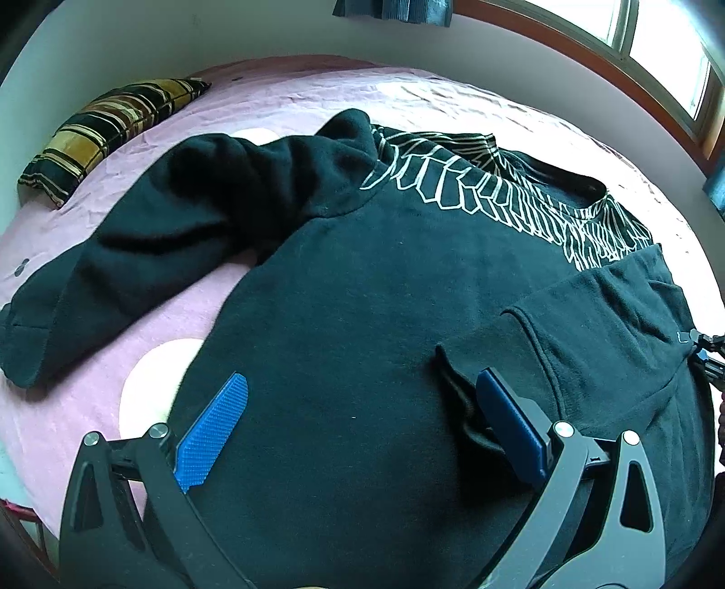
The spot at pixel (529, 393) further away than the spot at pixel (247, 269)? True or false? Answer: False
The spot at pixel (596, 345) further away than the spot at pixel (571, 275)? True or false? Answer: False
The spot at pixel (406, 73) further away than the spot at pixel (233, 271)? True or false? Answer: True
Compute the depth of the spot at pixel (459, 482) in camera coordinates. Answer: 4.0 inches
